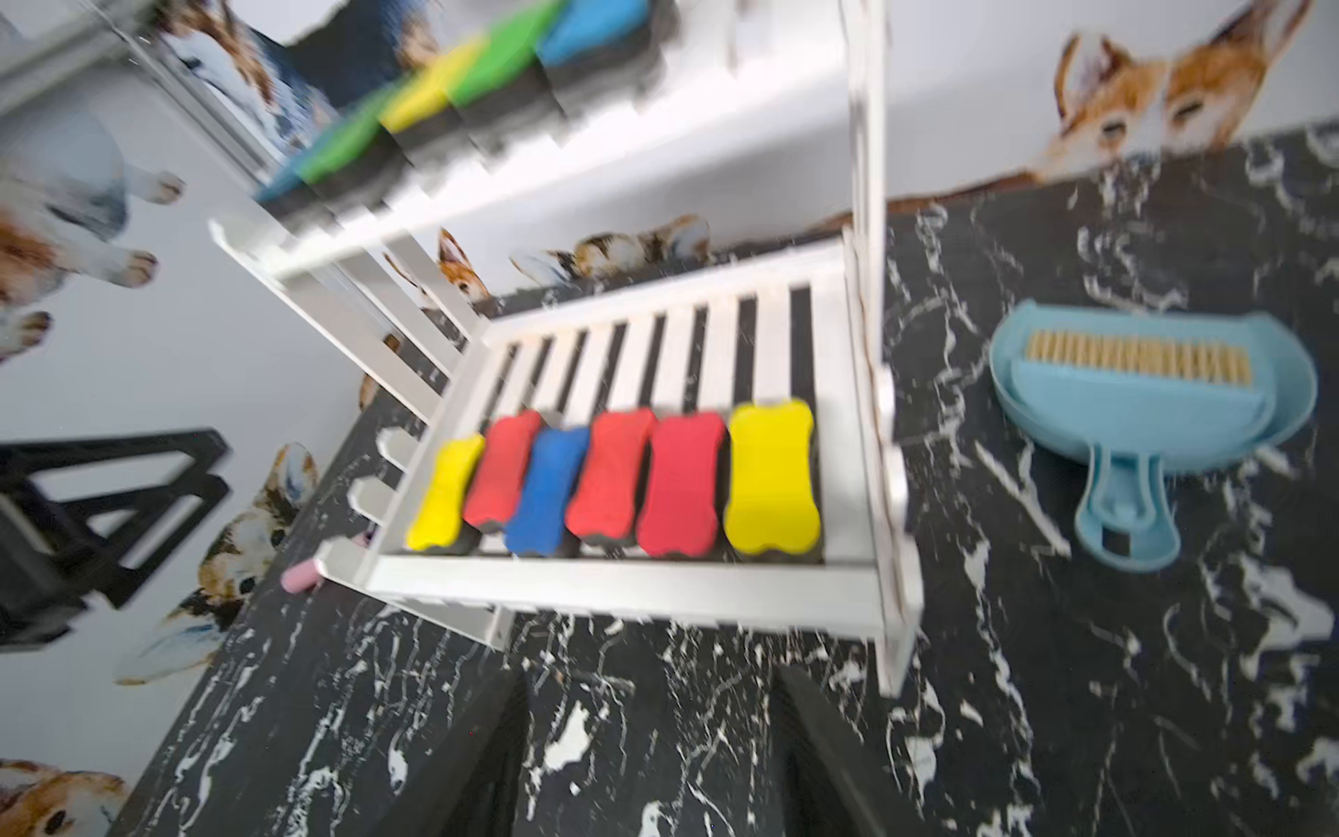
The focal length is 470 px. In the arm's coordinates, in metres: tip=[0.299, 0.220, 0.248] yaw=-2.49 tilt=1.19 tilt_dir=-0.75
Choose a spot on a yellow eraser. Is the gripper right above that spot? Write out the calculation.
Yellow eraser: at (769, 510)
Going straight down, the gripper lands at: (811, 787)
Offset right in the picture ~ 0.019 m (measured in the arm's xy plane; from this camera angle, the point appears left of the landing spot)
Offset up in the picture ~ 0.078 m
Picture right, in the arm's axes = (cos(yaw), sin(yaw)) = (cos(-2.49), sin(-2.49)) = (-0.795, -0.606)
Picture up, in the arm's axes = (-sin(yaw), cos(yaw)) = (0.606, -0.795)
Move = offset right * picture right + offset up * picture up = 0.019 * (-0.795, -0.606) + 0.078 * (0.606, -0.795) = (0.032, -0.074) m
New position = tip + move = (0.299, 0.220) + (0.032, -0.074) = (0.331, 0.146) m
Distance to move = sqrt(0.032**2 + (-0.074)**2) = 0.081 m
Lined up (within 0.02 m)? 0.081 >= 0.02, so no
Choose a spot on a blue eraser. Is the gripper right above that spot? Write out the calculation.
Blue eraser: at (537, 527)
Going straight down, the gripper lands at: (811, 787)
Offset right in the picture ~ -0.097 m
Offset up in the picture ~ 0.093 m
Picture right, in the arm's axes = (cos(yaw), sin(yaw)) = (cos(-2.49), sin(-2.49)) = (-0.795, -0.606)
Picture up, in the arm's axes = (-sin(yaw), cos(yaw)) = (0.606, -0.795)
Move = offset right * picture right + offset up * picture up = -0.097 * (-0.795, -0.606) + 0.093 * (0.606, -0.795) = (0.133, -0.015) m
New position = tip + move = (0.299, 0.220) + (0.133, -0.015) = (0.432, 0.205) m
Distance to move = sqrt(0.133**2 + (-0.015)**2) = 0.134 m
Lined up (within 0.02 m)? 0.134 >= 0.02, so no
